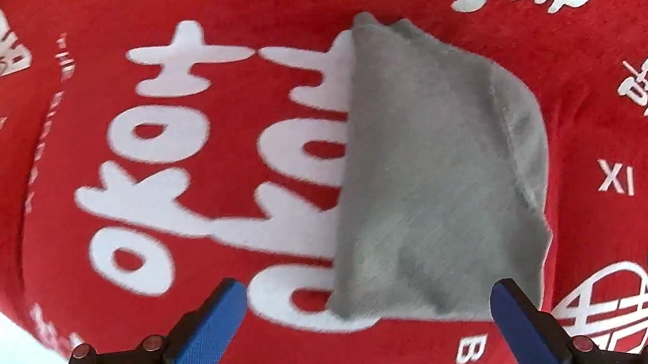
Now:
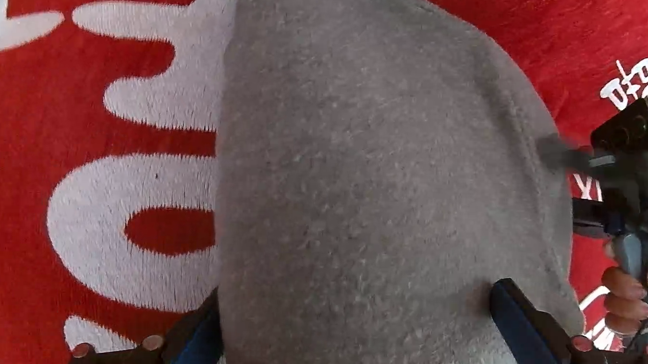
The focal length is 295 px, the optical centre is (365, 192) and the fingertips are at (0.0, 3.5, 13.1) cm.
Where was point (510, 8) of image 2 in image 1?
[509, 39]
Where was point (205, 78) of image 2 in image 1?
[342, 88]
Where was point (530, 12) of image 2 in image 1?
[525, 38]
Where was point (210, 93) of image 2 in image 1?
[345, 95]
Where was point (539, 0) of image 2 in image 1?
[527, 30]
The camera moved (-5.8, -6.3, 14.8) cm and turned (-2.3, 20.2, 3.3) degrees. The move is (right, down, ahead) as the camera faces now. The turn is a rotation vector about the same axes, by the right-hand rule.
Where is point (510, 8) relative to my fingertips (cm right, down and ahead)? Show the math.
In image 1: (509, 39)
Lens distortion: large, but it mostly cancels out here
With the camera's turn undone = (509, 39) rotated by (2.3, -20.2, -3.3) degrees = (388, 34)
Disparity in x = 388 - 510 = -122 px
Pixels from centre = 388 - 365 = 23 px
Depth = (focal length * move right - pixels from centre * move ahead) / disparity = (295 * (-5.8) - 23 * 14.8) / (-122) = (-1711 - 340.4) / (-122) = -2051.4 / (-122) = 16.8 cm
Right of the camera ~ 10.9 cm
Down from the camera ~ -13.8 cm
From the fingertips = (right, down, depth) - fingertips = (10.9, -13.8, 16.8) - (0.0, 3.5, 13.1) = (10.9, -17.3, 3.7) cm
If I closed now, would that point be between the fingertips? no
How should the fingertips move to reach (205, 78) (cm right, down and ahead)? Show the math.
In image 1: (342, 88)
Lens distortion: too large to triangulate
Estimated depth ~ 11.2 cm
Right of the camera ~ -7.2 cm
Down from the camera ~ -5.2 cm
From the fingertips = (right, down, depth) - fingertips = (-7.2, -5.2, 11.2) - (0.0, 3.5, 13.1) = (-7.2, -8.7, -1.9) cm
If I closed now, would that point be between the fingertips? no
